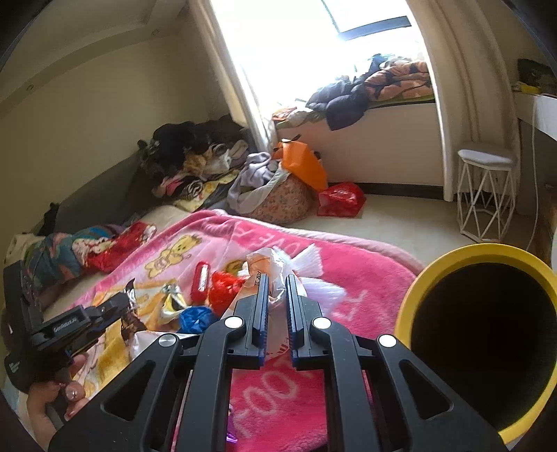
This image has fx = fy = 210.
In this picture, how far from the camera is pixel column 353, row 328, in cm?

Approximately 22.7 centimetres.

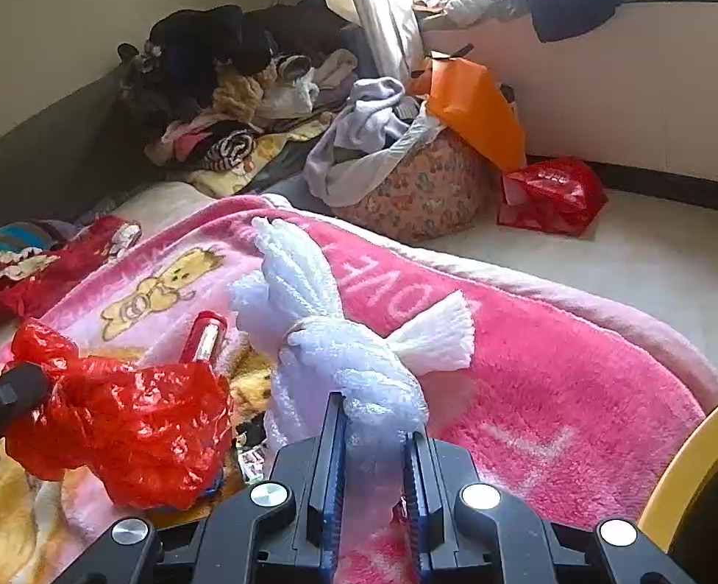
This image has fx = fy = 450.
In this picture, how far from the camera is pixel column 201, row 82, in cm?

Approximately 153.5 centimetres.

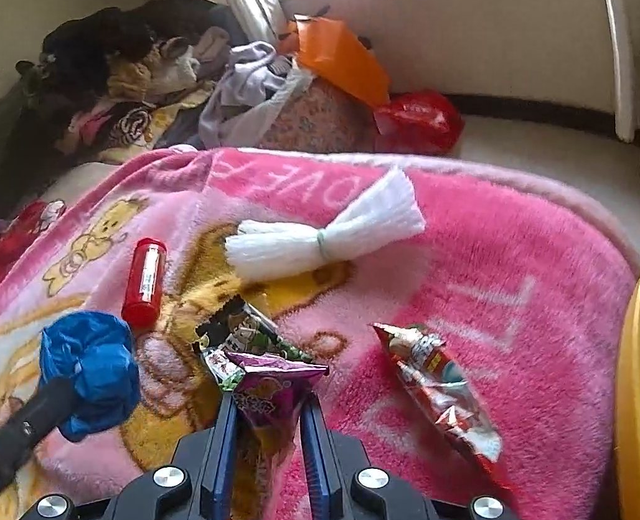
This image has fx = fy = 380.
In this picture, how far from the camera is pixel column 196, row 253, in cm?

Approximately 32.7 centimetres.

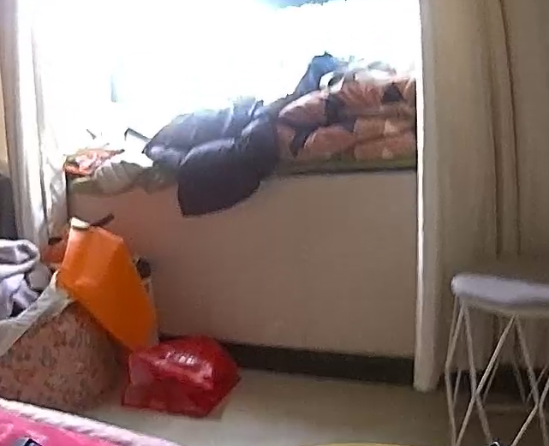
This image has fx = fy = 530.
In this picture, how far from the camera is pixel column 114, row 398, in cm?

Approximately 158.1 centimetres.

